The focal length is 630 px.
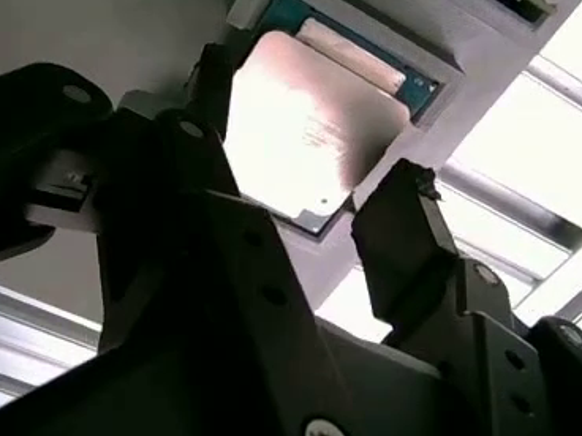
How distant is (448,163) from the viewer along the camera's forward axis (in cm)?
18.8

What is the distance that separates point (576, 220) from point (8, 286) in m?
0.183

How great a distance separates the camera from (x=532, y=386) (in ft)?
0.300

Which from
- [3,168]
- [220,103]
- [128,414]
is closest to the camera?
[128,414]

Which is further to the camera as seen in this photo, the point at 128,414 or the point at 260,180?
the point at 260,180

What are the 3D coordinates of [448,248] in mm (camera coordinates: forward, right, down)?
(128, 31, 6)

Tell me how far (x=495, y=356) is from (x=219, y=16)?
10.2 centimetres

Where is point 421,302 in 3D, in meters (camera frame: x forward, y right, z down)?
(0.125, 0.025, 0.016)

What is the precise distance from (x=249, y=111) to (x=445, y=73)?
0.158ft

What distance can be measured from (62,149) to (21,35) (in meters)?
0.073

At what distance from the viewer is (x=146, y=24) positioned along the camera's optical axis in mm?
152

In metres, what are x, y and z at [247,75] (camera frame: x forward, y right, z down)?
(0.145, -0.010, -0.034)

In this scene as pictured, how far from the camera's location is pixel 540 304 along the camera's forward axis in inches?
8.79

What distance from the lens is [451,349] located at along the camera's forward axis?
9.9 centimetres

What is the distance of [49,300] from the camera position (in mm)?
205

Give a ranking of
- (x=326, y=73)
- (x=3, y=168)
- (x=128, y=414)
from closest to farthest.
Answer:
(x=128, y=414)
(x=3, y=168)
(x=326, y=73)

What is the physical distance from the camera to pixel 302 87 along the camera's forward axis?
148 millimetres

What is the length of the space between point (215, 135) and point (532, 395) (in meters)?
0.065

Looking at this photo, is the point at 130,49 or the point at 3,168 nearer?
the point at 3,168

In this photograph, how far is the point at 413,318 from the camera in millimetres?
123

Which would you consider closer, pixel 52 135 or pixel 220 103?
pixel 52 135

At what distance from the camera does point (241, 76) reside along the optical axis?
146 millimetres

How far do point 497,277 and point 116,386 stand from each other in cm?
8.2
